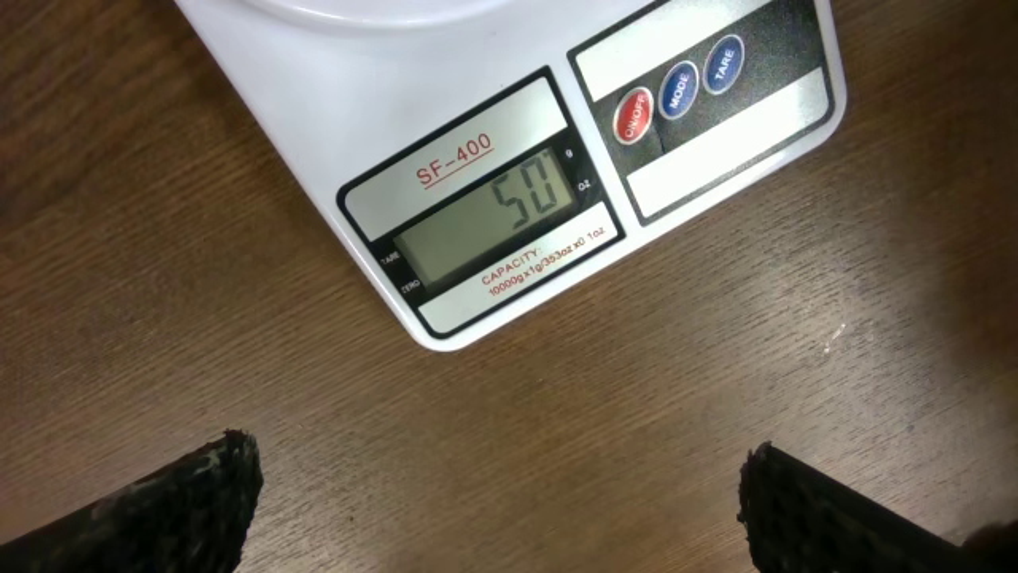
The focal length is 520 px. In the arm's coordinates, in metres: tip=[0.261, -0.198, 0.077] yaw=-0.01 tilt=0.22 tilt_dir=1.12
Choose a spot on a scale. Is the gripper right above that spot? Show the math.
Scale: at (506, 134)
Going straight down, the gripper lands at: (485, 335)
Offset right in the picture ≈ 0.004 m
Offset up in the picture ≈ 0.061 m
Picture right, in the arm's axes = (cos(yaw), sin(yaw)) = (cos(-0.01), sin(-0.01)) = (1.000, -0.010)
Picture up, in the arm's axes = (-sin(yaw), cos(yaw)) = (0.010, 1.000)
Move = offset right × picture right + offset up × picture up = 0.004 × (1.000, -0.010) + 0.061 × (0.010, 1.000) = (0.005, 0.061) m
Goal = tip + move = (0.261, -0.198) + (0.005, 0.061) = (0.266, -0.137) m
Distance to move = √(0.005² + 0.061²) = 0.061 m
Lined up (within 0.02 m)? 0.061 ≥ 0.02, so no
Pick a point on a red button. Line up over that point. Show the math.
Red button: at (633, 112)
Going straight down, the gripper lands at: (485, 335)
Offset right in the picture ≈ 0.041 m
Offset up in the picture ≈ 0.068 m
Picture right, in the arm's axes = (cos(yaw), sin(yaw)) = (cos(-0.01), sin(-0.01)) = (1.000, -0.010)
Picture up, in the arm's axes = (-sin(yaw), cos(yaw)) = (0.010, 1.000)
Move = offset right × picture right + offset up × picture up = 0.041 × (1.000, -0.010) + 0.068 × (0.010, 1.000) = (0.042, 0.068) m
Goal = tip + move = (0.261, -0.198) + (0.042, 0.068) = (0.303, -0.130) m
Distance to move = √(0.042² + 0.068²) = 0.080 m
Already lined up (within 0.02 m)? 0.080 ≥ 0.02, so no
